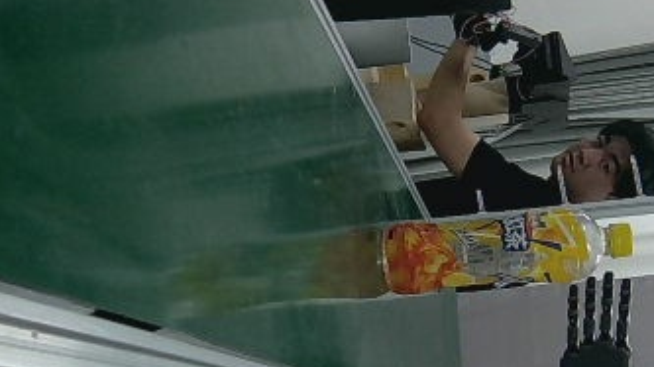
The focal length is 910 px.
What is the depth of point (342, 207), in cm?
65.8
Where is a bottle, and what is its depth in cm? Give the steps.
Position in the image: (482, 252)
Opposite edges: (504, 214), (509, 285)
Apparent size = sqrt((509 - 504)**2 + (285 - 214)**2) = 71 px
Physical size ~ 6.4 cm
Depth = focal length * physical size / apparent size = 910 * 6.4 / 71 = 82.0 cm
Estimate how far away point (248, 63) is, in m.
0.437
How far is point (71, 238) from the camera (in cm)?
25.0
